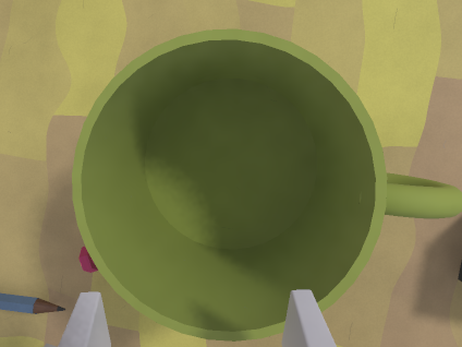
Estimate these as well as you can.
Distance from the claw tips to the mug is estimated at 104mm.
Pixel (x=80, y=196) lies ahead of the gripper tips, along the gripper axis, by 36mm.
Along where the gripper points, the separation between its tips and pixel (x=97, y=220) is 39mm.
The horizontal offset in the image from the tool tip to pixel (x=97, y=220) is 32mm left.
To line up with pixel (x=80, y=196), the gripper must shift left.
